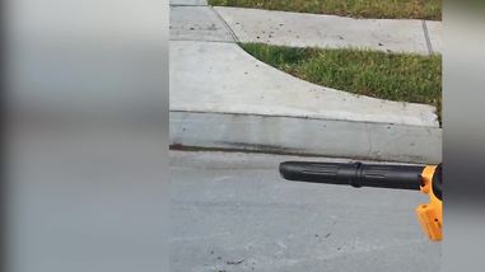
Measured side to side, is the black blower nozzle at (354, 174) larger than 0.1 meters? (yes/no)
No

